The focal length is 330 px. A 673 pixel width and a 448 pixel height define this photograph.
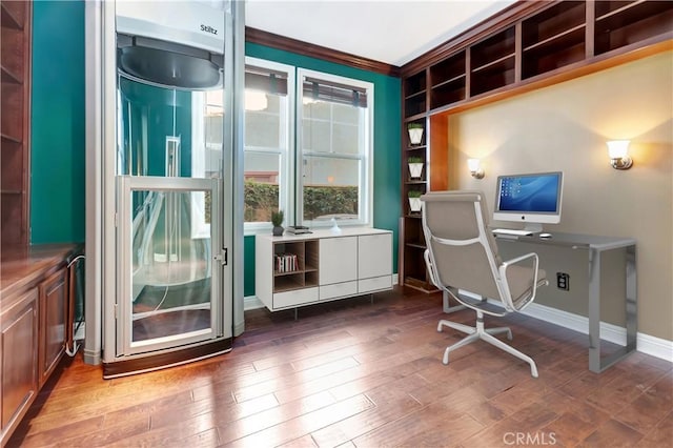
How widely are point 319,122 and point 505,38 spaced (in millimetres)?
2005

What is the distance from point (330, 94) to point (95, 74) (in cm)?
231

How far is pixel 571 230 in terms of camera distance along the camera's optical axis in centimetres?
283

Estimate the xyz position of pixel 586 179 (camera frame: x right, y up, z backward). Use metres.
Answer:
(2.04, 0.36, -2.71)

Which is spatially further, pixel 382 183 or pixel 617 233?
pixel 382 183

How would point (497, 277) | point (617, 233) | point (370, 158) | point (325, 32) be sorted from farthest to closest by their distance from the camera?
1. point (370, 158)
2. point (325, 32)
3. point (617, 233)
4. point (497, 277)

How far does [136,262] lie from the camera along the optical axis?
215 cm

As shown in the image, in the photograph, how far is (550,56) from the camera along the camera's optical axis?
295 cm

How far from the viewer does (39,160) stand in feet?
7.75

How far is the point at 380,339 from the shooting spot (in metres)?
2.62

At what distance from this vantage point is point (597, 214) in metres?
2.64

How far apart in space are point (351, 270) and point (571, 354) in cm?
185

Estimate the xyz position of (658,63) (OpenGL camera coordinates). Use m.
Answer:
(2.22, 1.11, -2.29)

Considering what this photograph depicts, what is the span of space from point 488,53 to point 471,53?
0.22m

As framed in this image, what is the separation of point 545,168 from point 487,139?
0.71m

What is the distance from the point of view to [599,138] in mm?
2609

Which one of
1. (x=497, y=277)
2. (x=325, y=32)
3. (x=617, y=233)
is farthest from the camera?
(x=325, y=32)

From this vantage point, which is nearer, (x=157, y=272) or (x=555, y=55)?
(x=157, y=272)

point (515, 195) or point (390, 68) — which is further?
point (390, 68)

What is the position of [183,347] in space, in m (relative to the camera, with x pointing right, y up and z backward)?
(-1.04, -0.84, -2.25)

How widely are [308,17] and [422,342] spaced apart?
2934mm

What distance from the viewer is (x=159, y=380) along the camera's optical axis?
203 centimetres

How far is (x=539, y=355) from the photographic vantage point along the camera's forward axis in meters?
2.34
